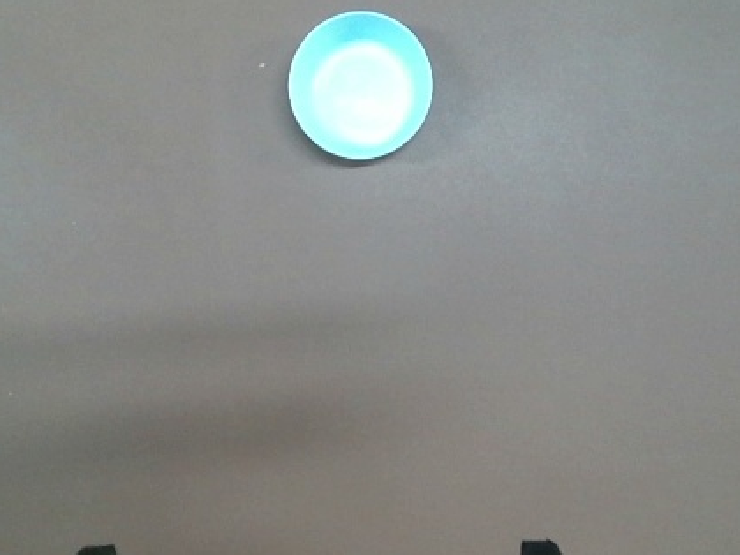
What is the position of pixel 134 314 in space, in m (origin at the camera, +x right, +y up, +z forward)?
(-0.220, -0.035, 0.633)

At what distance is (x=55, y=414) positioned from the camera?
643 mm

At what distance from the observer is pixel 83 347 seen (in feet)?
2.090

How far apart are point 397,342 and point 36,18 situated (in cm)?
43.6

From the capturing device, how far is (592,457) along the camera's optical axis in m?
0.640

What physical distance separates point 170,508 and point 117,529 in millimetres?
58

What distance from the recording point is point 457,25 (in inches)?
23.95

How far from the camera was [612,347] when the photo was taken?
0.631 meters

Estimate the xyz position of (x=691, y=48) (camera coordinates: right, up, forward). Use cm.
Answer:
(28.3, 20.1, 60.7)

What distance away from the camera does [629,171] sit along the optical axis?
2.025 ft

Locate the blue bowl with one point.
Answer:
(360, 83)

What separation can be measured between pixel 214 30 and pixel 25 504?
484mm

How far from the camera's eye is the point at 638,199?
0.619 metres

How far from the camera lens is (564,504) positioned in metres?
0.644

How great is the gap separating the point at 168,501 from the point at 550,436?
1.218 feet
